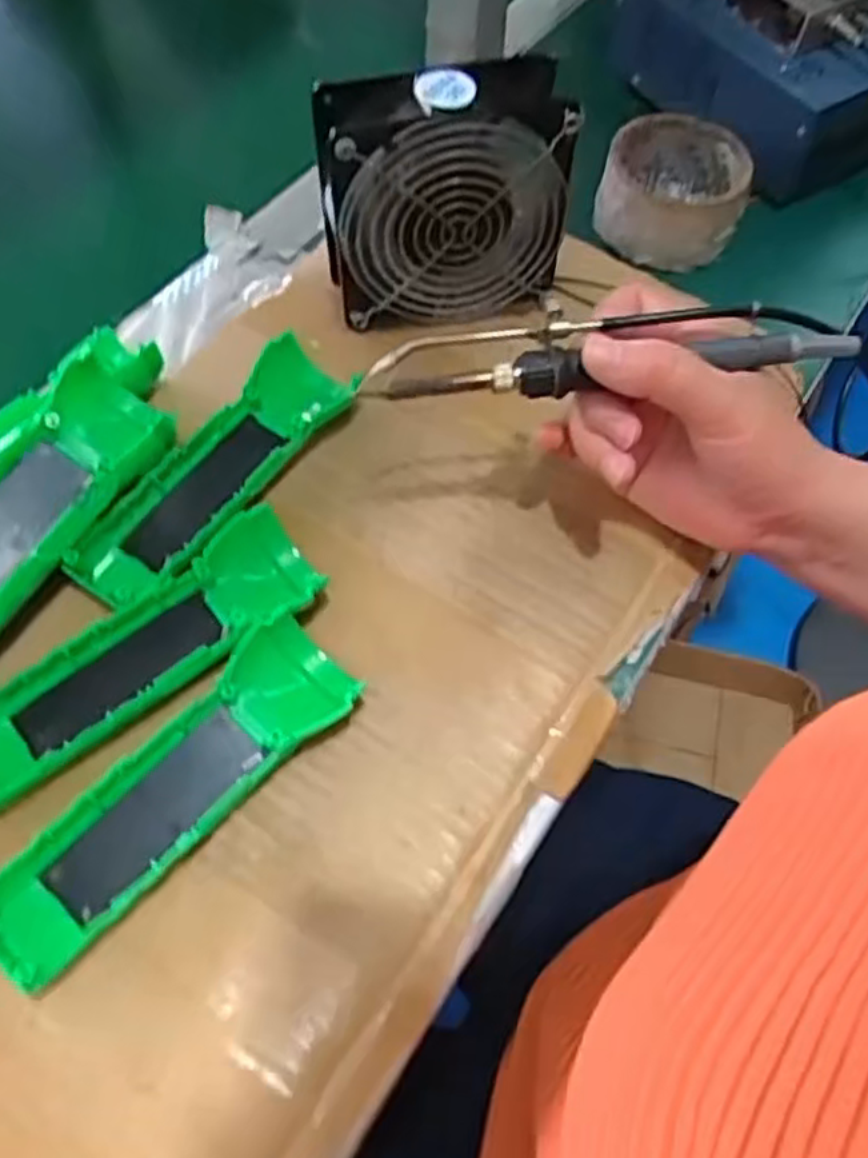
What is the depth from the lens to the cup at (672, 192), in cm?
54.7
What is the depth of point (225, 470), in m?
0.422
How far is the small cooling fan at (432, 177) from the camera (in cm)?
46.5
